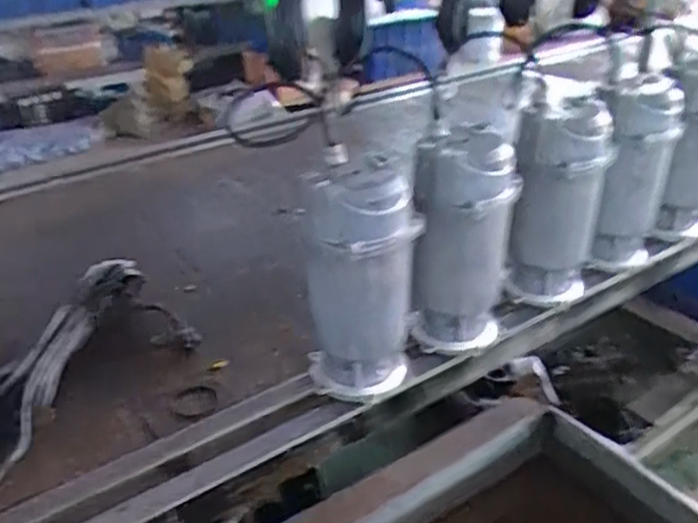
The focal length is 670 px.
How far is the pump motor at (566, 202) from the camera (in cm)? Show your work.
Edges: (584, 99), (536, 306)
Real size ~ 30.7 cm
Apparent size = sqrt((584 - 536)**2 + (306 - 99)**2) = 212 px
Distance from the camera = focal length * real size / apparent size = 670 * 30.7 / 212 = 97.0 cm
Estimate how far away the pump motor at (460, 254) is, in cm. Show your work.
Edges: (486, 127), (448, 353)
Real size ~ 30.3 cm
Apparent size = sqrt((486 - 448)**2 + (353 - 127)**2) = 229 px
Distance from the camera = focal length * real size / apparent size = 670 * 30.3 / 229 = 88.7 cm
